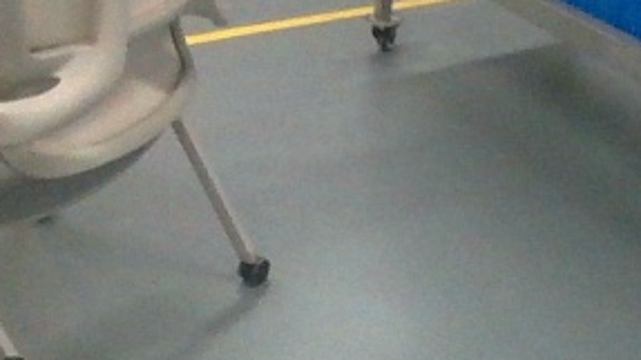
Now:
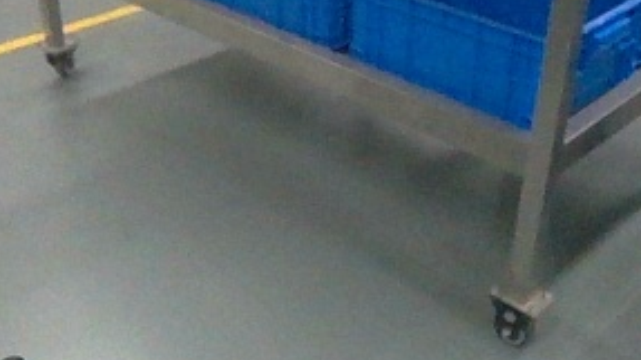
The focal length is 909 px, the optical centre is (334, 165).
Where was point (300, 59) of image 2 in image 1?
[636, 60]
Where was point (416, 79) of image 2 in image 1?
out of view
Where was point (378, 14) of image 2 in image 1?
out of view
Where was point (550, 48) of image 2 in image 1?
out of view
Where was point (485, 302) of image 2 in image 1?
out of view
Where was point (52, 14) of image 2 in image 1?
out of view
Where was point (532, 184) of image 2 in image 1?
out of view
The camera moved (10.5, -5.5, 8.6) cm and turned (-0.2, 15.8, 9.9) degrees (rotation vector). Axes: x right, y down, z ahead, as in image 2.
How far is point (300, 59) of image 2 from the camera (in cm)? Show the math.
In image 1: (636, 60)
Lens distortion: small
With the camera's turn undone = (636, 60) rotated by (0.2, -15.8, -9.9) degrees = (355, 35)
Disparity in x = 355 - 300 = 55 px
Pixels from centre = 355 - 334 = 21 px
Depth = (focal length * move right - pixels from centre * move ahead) / disparity = (909 * 10.5 - 21 * 8.6) / 55 = (9544.5 - 180.6) / 55 = 9363.9 / 55 = 170.3 cm
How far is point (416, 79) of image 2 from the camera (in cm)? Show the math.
In image 1: out of view, so can't triangulate
Estimated depth ≈ 154.9 cm
